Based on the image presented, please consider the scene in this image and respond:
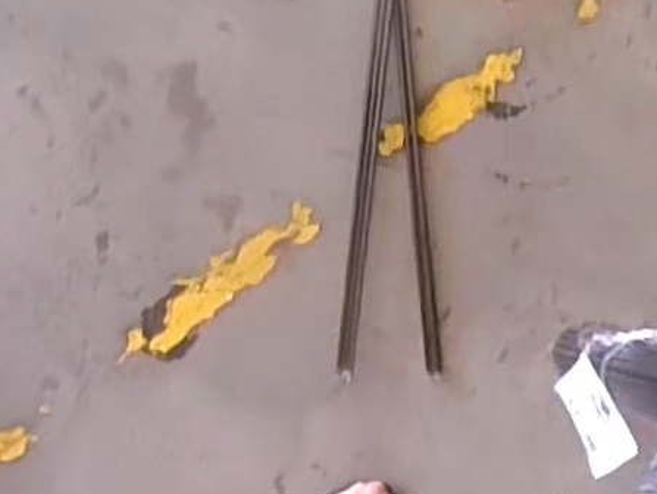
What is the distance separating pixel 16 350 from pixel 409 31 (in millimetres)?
493

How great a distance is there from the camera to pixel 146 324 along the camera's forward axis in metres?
0.921

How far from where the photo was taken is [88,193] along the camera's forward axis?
0.932m

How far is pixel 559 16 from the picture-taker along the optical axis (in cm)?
86.6

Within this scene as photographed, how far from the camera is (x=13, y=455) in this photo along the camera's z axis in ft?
3.102

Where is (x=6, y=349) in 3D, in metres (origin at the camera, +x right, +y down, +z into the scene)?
(-0.310, 0.097, 0.942)

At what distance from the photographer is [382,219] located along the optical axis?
0.888 meters

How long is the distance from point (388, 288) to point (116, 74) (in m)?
0.345

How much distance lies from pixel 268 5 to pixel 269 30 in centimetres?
2.5

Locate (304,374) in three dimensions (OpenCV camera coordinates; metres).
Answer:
(-0.021, 0.121, 0.900)

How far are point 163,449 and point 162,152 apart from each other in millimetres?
286

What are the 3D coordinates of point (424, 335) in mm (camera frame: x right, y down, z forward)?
(93, 85, 887)

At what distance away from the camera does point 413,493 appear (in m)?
0.876

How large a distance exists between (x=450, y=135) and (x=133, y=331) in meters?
0.361

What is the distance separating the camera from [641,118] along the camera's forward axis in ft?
2.832

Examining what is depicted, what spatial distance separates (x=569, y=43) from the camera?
2.847 ft

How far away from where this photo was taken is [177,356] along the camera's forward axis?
36.11 inches

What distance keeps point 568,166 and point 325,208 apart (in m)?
0.241
